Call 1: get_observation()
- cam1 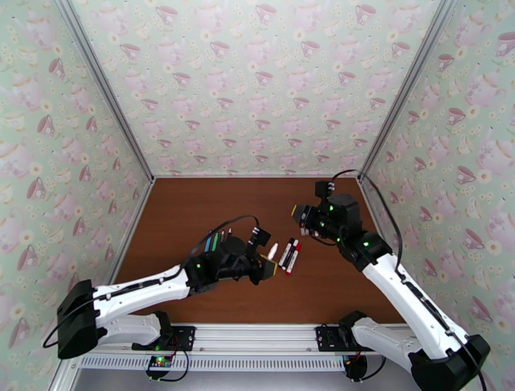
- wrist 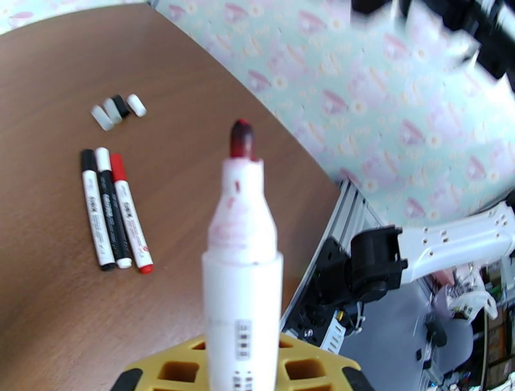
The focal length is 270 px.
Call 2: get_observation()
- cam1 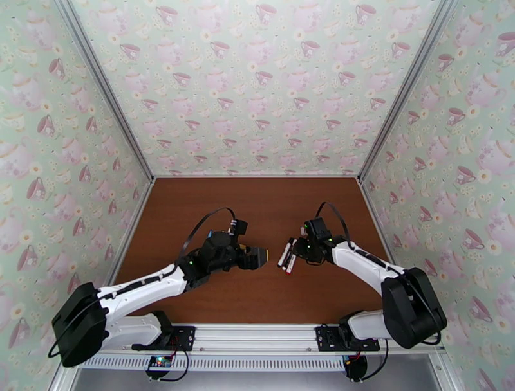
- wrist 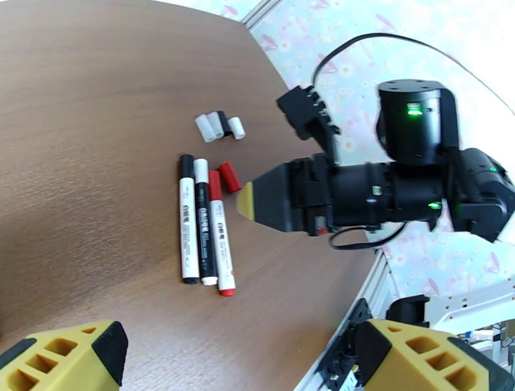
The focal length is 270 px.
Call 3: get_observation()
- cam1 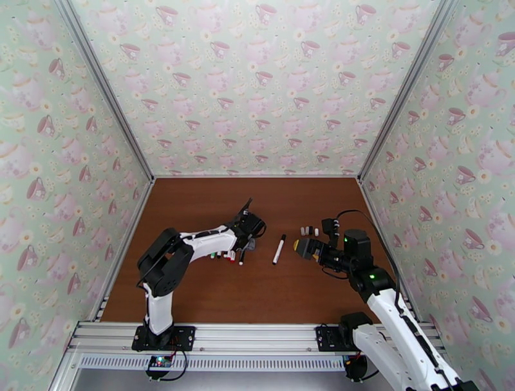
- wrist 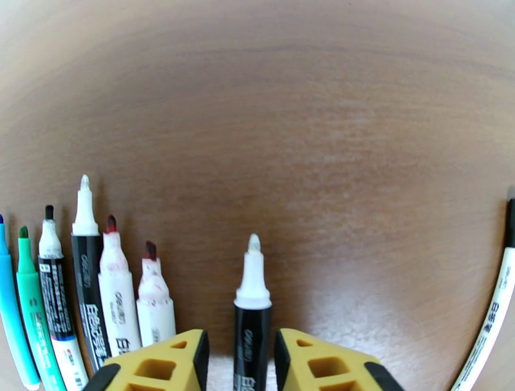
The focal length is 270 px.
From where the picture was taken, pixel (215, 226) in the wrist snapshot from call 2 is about 293mm away.
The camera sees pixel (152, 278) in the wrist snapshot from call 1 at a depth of 271mm.
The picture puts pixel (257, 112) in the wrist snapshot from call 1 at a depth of 527mm.
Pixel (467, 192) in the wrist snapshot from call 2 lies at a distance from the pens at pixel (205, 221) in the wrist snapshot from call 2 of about 257mm.
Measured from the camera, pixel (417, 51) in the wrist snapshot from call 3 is 111mm away.
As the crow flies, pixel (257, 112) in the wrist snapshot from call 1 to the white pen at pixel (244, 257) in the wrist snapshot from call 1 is 519mm.
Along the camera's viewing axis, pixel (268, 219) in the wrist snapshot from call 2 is 242mm out.
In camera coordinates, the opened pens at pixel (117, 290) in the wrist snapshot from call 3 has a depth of 98mm.
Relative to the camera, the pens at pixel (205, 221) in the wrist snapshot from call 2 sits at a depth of 284mm.
